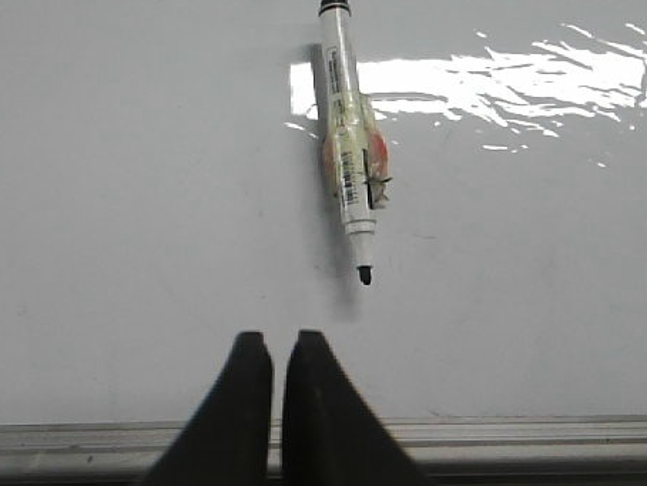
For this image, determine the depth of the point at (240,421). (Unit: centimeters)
about 9 centimeters
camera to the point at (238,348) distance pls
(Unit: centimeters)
about 10 centimeters
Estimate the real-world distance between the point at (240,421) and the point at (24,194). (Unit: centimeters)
about 26 centimeters
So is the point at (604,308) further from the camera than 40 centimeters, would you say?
no
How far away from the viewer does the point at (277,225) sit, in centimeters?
about 32 centimeters
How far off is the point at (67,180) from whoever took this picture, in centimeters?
about 31 centimeters
